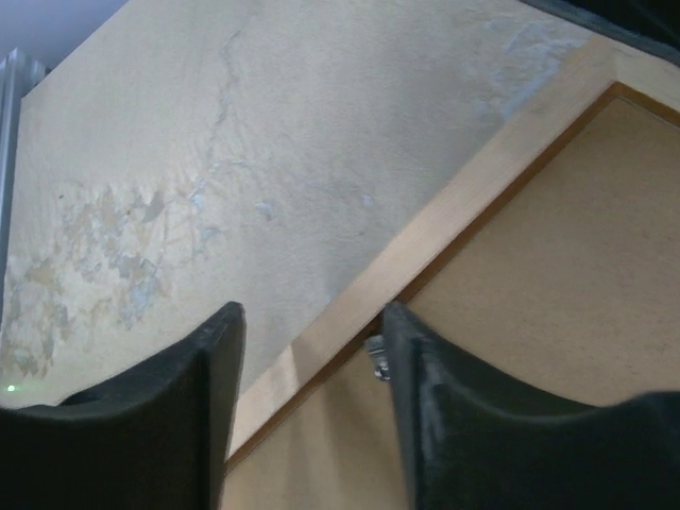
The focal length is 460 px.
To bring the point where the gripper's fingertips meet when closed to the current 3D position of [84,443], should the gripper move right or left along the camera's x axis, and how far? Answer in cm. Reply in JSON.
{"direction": "left", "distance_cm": 2.1}

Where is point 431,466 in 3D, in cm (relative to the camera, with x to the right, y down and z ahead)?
(2.0, 4.5, 9.9)

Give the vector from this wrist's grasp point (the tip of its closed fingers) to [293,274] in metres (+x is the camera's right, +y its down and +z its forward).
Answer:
(-0.011, -0.010, 0.044)

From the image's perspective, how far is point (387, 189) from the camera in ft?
0.591

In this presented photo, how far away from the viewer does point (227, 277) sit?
0.211 metres

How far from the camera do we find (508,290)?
0.144m

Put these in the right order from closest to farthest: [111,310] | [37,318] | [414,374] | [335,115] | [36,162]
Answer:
1. [414,374]
2. [335,115]
3. [111,310]
4. [37,318]
5. [36,162]

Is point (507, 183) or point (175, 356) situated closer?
point (175, 356)

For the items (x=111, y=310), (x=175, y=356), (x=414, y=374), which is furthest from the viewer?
(x=111, y=310)

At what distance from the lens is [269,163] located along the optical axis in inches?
8.49

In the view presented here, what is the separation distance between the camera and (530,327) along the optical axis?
0.138m

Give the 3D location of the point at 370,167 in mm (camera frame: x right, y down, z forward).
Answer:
(12, -35, 187)

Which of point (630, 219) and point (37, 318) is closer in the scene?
point (630, 219)

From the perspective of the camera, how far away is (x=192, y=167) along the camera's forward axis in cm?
24.4

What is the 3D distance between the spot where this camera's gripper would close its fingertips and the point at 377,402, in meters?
0.038

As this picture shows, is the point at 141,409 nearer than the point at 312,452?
Yes

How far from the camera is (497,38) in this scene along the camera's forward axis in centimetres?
17.2

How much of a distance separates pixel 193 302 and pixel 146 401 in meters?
0.153

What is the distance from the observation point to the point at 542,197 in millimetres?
148

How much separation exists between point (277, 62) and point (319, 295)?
0.406ft

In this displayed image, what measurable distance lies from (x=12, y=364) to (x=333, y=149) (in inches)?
10.23

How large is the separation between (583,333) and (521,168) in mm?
52

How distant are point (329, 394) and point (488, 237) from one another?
0.076m

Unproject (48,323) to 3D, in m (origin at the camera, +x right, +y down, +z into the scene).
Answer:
(-0.184, 0.043, 0.279)

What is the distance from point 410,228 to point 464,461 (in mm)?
94

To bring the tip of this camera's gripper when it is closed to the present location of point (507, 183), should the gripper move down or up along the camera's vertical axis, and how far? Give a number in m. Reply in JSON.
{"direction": "up", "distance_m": 0.040}

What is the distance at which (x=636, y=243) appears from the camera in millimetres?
132
